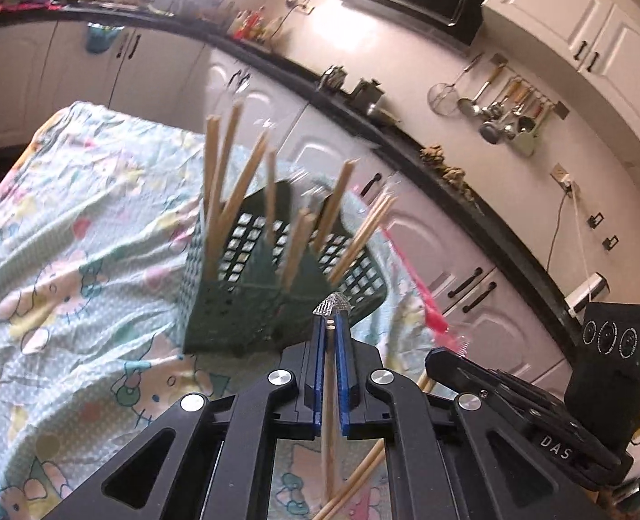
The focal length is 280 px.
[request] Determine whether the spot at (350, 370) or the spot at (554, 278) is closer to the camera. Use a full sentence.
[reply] Out of the spot at (350, 370) and the spot at (554, 278), closest to the camera is the spot at (350, 370).
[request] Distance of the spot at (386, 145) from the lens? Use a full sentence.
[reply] From the lens, the spot at (386, 145) is about 28.4 in away.
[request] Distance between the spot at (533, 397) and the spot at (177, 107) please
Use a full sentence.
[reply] Taking depth into account, the spot at (533, 397) and the spot at (177, 107) are 68.4 in apart.
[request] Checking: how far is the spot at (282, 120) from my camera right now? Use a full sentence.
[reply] Measured from the camera, the spot at (282, 120) is 35.8 in away.
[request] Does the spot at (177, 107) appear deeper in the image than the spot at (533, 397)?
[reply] Yes
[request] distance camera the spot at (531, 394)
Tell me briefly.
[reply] The camera depth at the spot at (531, 394) is 5.3 in.
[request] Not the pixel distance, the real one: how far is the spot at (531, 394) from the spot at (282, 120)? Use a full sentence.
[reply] The spot at (531, 394) and the spot at (282, 120) are 40.1 in apart.
